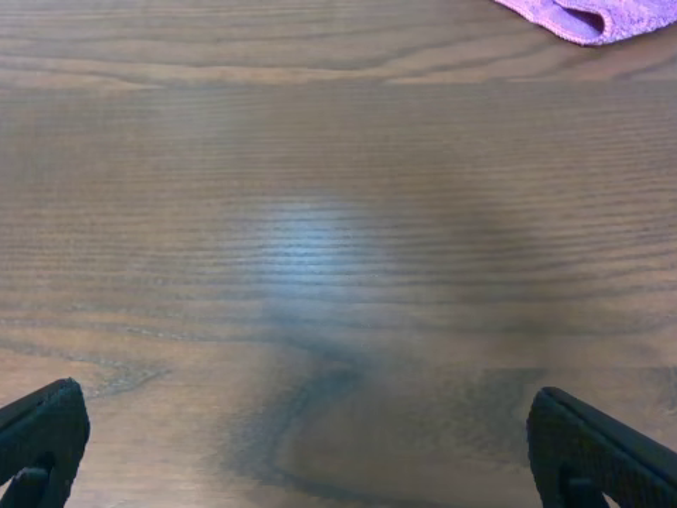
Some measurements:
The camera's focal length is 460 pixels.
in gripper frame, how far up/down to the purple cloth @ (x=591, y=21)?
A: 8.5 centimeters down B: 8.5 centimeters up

B

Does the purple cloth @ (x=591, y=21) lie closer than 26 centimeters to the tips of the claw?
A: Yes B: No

B

